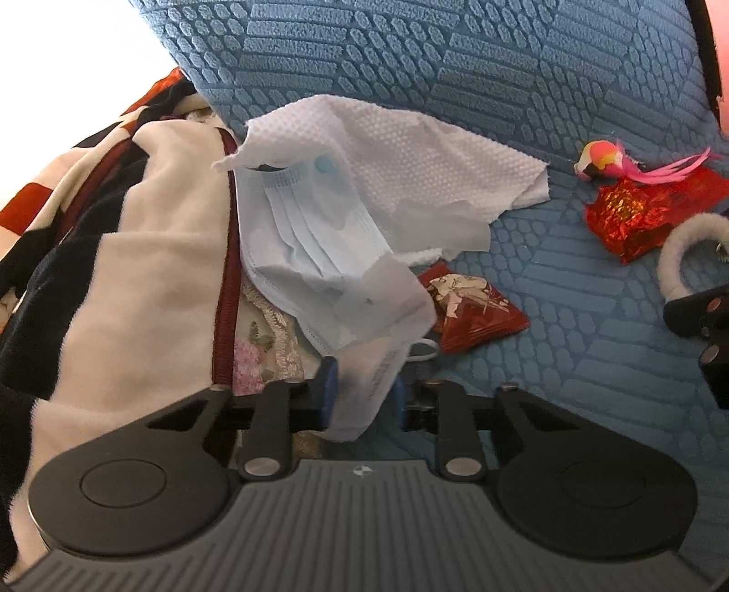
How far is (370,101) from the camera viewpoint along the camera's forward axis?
0.20 m

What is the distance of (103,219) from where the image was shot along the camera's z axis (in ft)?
0.47

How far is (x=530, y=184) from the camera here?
8.33 inches

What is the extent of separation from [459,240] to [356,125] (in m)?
0.10

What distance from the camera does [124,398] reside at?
102mm

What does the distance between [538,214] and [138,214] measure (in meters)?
0.24

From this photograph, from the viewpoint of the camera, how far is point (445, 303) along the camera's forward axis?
17.6 cm

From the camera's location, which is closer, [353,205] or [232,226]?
[232,226]

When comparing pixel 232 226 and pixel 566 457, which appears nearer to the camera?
pixel 566 457

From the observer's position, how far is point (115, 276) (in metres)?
0.13

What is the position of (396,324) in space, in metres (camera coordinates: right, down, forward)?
(0.015, 0.020, 0.172)

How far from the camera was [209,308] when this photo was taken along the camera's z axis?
0.504 ft

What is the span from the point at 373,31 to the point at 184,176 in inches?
5.58

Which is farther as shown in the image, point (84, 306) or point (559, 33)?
point (559, 33)

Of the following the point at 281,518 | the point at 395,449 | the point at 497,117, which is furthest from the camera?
the point at 497,117

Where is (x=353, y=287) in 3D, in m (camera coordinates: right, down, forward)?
(-0.008, 0.001, 0.205)

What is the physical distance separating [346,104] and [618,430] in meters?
0.22

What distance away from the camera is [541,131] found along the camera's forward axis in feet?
0.64

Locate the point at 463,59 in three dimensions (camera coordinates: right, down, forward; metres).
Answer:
(0.060, -0.139, 0.172)

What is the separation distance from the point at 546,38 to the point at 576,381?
0.20m

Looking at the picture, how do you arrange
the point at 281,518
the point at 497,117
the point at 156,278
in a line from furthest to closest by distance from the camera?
the point at 497,117 → the point at 156,278 → the point at 281,518

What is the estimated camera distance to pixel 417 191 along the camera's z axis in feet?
0.72

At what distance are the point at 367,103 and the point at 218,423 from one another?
7.49 inches
